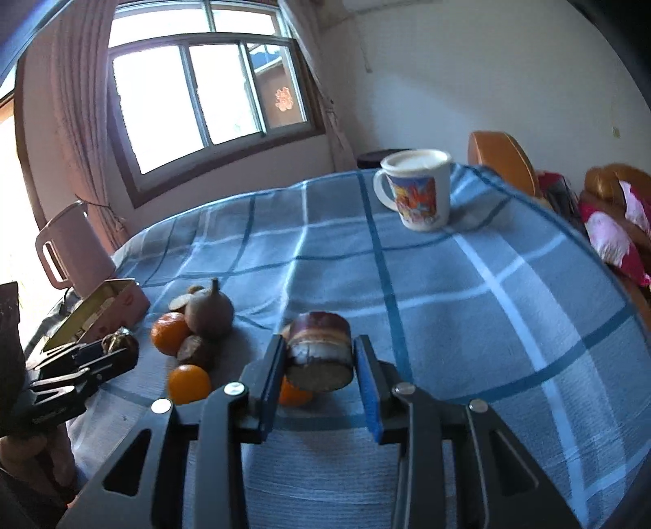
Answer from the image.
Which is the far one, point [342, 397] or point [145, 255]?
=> point [145, 255]
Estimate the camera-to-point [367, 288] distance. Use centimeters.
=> approximately 24.8 cm
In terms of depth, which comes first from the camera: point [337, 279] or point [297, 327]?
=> point [297, 327]
